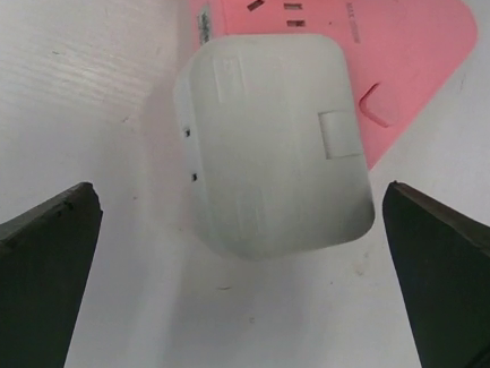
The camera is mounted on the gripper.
Q: If the white plug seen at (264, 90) and the pink power strip swapped places, on which side of the white plug would the pink power strip then be in the image, right or left?
A: left
Q: If every pixel's x is replaced by the image width minus x, which side of the white plug does the pink power strip land on, right or left?
A: left
